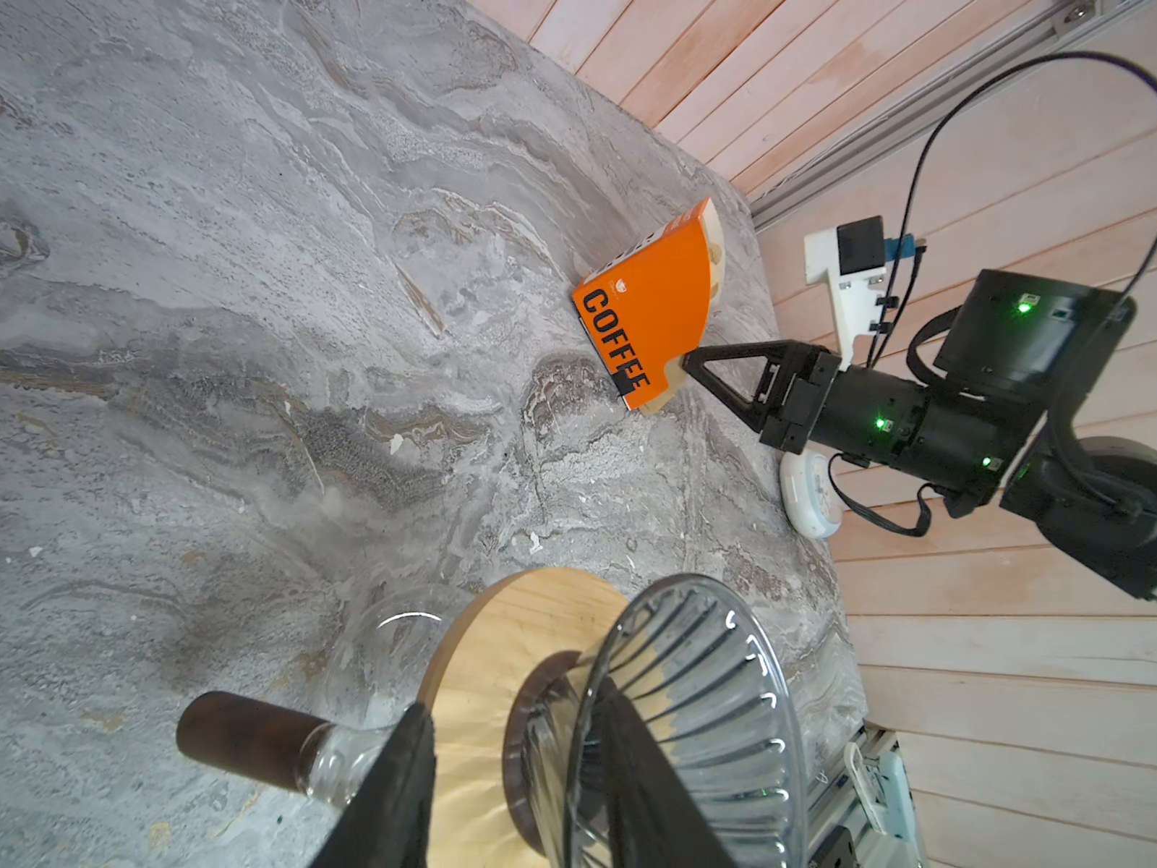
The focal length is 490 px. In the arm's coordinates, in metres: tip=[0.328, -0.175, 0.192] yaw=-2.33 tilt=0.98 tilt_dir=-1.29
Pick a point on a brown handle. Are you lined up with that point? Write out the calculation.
Brown handle: at (246, 733)
Going straight down, the gripper lands at: (279, 673)
Offset right in the picture ≈ -0.023 m
Offset up in the picture ≈ -0.014 m
Picture right, in the arm's axes = (cos(yaw), sin(yaw)) = (cos(-2.33), sin(-2.33)) = (-0.688, -0.725)
Picture up, in the arm's axes = (-sin(yaw), cos(yaw)) = (0.725, -0.688)
Move = offset right · picture right + offset up · picture up = -0.023 · (-0.688, -0.725) + (-0.014) · (0.725, -0.688) = (0.006, 0.026) m
Goal = tip + move = (0.328, -0.175) + (0.006, 0.026) = (0.334, -0.149) m
Length of the move = √(0.006² + 0.026²) = 0.027 m
Lined up (within 0.02 m)? 0.027 ≥ 0.02, so no
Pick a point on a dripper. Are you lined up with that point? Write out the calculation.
Dripper: at (702, 699)
Going straight down, the gripper lands at: (279, 673)
Offset right in the picture ≈ 0.109 m
Offset up in the picture ≈ -0.006 m
Picture right, in the arm's axes = (cos(yaw), sin(yaw)) = (cos(-2.33), sin(-2.33)) = (-0.688, -0.725)
Picture up, in the arm's axes = (-sin(yaw), cos(yaw)) = (0.725, -0.688)
Move = offset right · picture right + offset up · picture up = 0.109 · (-0.688, -0.725) + (-0.006) · (0.725, -0.688) = (-0.079, -0.075) m
Goal = tip + move = (0.328, -0.175) + (-0.079, -0.075) = (0.249, -0.250) m
Length of the move = √((-0.079)² + (-0.075)²) = 0.109 m
Lined up (within 0.02 m)? 0.109 ≥ 0.02, so no
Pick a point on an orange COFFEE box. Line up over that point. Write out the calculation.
Orange COFFEE box: at (653, 301)
Going straight down, the gripper lands at: (279, 673)
Offset right in the picture ≈ 0.222 m
Offset up in the picture ≈ 0.245 m
Picture right, in the arm's axes = (cos(yaw), sin(yaw)) = (cos(-2.33), sin(-2.33)) = (-0.688, -0.725)
Picture up, in the arm's axes = (-sin(yaw), cos(yaw)) = (0.725, -0.688)
Move = offset right · picture right + offset up · picture up = 0.222 · (-0.688, -0.725) + 0.245 · (0.725, -0.688) = (0.025, -0.330) m
Goal = tip + move = (0.328, -0.175) + (0.025, -0.330) = (0.353, -0.505) m
Length of the move = √(0.025² + (-0.330)²) = 0.331 m
Lined up before the move (within 0.02 m)? 0.331 ≥ 0.02, so no
